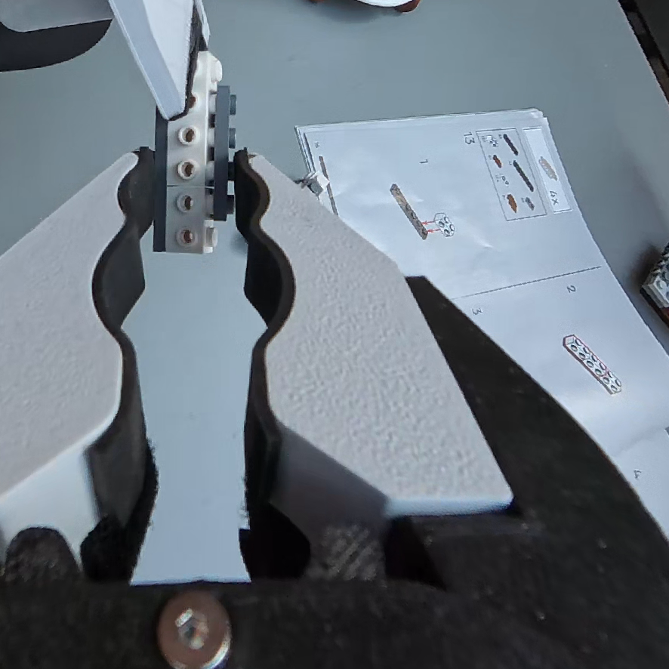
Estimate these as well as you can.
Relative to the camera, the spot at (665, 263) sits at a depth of 15.6 inches.
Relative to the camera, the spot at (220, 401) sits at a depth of 10.0 inches.
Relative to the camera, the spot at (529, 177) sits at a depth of 14.8 inches.
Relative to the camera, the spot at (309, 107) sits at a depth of 11.8 inches.
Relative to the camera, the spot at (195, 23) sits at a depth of 5.2 inches.
